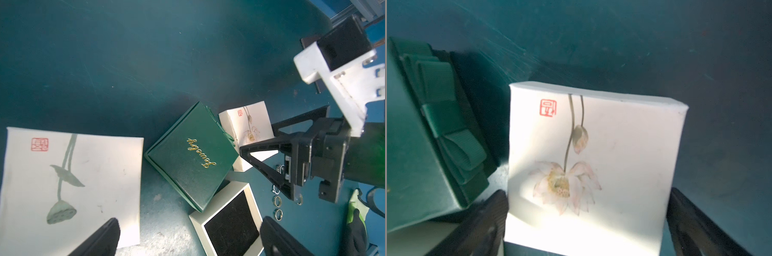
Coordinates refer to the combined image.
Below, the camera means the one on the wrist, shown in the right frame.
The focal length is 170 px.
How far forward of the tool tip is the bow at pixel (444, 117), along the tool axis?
Along the tool axis, the bow at pixel (444, 117) sits beyond the tool tip by 12 millimetres.
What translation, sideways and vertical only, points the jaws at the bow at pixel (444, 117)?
Before approaching the bow at pixel (444, 117), the arm must first move 73 millimetres left and 45 millimetres up.
